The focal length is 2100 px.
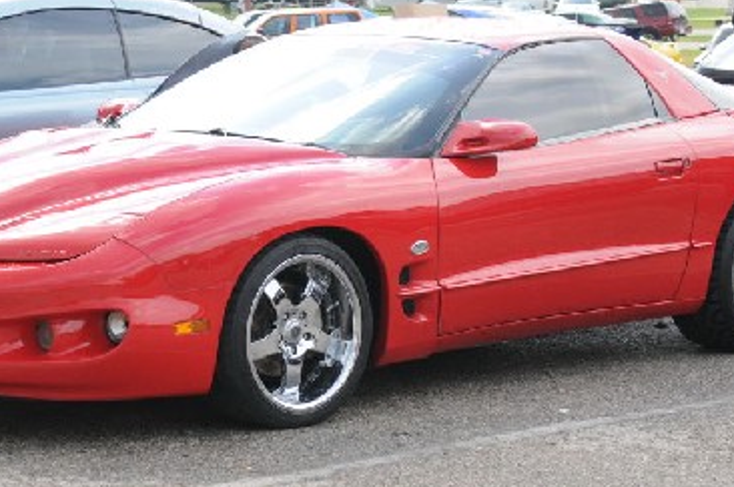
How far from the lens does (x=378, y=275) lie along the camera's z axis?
680 cm

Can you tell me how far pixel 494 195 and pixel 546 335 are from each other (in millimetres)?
1223

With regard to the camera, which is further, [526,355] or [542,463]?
[526,355]

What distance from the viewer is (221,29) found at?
10.3m

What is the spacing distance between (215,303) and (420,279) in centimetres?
87

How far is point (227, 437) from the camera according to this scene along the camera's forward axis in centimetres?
639

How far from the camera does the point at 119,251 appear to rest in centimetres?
615

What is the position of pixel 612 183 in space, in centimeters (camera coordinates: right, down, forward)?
(88, -22, 755)

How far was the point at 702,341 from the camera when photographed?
824 cm

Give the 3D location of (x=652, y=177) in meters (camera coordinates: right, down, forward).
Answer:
(1.04, -0.24, 7.70)

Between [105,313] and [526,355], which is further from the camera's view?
[526,355]

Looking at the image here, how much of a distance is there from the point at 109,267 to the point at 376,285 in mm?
1057

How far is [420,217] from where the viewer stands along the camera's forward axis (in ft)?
22.5

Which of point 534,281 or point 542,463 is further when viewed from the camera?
point 534,281

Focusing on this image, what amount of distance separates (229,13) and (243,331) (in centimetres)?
5665

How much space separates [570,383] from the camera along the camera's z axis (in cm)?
753

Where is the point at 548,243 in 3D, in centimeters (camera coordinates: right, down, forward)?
(63, 0, 730)

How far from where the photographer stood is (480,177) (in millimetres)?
7074

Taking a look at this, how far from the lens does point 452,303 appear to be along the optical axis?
22.9 feet

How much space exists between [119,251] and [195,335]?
34cm

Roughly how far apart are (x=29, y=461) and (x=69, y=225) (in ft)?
2.37
